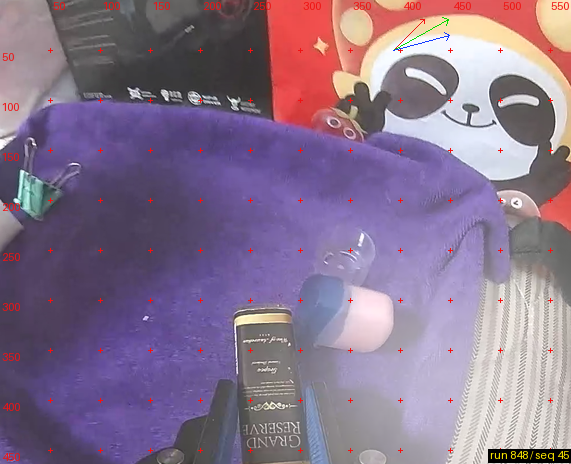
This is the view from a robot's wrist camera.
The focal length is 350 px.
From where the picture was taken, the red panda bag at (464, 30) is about 13.0 cm away.
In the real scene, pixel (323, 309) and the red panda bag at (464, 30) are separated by 14.5 cm, point to point.
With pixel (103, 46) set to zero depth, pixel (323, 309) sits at -11.6 cm.
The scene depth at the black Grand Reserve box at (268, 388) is 10.9 cm.
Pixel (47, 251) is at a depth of 18.2 cm.
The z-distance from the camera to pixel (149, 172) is 21.6 cm.
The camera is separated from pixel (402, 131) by 18.2 cm.
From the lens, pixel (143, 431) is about 12.0 cm away.
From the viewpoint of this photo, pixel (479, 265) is 13.6 cm away.
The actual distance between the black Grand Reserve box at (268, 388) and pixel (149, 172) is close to 16.5 cm.
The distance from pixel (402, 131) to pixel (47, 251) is 22.1 cm.
